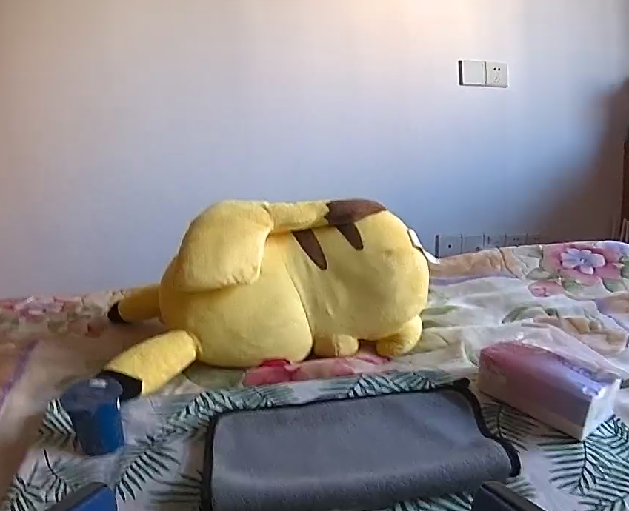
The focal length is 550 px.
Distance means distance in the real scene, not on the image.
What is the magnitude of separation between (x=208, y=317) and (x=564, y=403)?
1.484 ft

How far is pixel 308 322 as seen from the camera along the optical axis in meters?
0.762

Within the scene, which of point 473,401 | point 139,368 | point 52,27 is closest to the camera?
point 473,401

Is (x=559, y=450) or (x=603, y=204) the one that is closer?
(x=559, y=450)

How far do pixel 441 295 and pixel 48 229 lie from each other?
1.354 metres

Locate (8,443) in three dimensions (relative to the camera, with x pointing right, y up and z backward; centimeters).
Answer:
(-37.0, -21.1, -56.1)

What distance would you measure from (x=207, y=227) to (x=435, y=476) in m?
0.437

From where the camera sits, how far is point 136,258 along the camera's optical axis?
178.3 cm

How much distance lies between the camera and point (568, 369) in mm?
552

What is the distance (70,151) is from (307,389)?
136.6 cm

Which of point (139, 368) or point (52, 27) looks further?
point (52, 27)

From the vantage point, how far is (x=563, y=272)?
1034mm

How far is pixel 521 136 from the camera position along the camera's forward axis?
5.838ft

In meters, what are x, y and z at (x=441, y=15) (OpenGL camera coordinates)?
(0.408, 0.794, -1.649)

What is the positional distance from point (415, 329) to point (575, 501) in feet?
1.306

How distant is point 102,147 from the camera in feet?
5.454

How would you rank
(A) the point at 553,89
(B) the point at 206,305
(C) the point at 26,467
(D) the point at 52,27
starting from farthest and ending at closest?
(A) the point at 553,89
(D) the point at 52,27
(B) the point at 206,305
(C) the point at 26,467

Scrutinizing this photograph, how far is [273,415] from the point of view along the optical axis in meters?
0.590

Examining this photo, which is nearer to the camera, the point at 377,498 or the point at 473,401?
the point at 377,498

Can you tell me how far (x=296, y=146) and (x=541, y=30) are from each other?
93.9cm

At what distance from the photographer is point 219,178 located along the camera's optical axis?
1.736m

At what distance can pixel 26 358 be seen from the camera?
0.753 meters

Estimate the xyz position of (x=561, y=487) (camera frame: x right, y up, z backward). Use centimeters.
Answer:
(23.9, -21.1, -45.4)
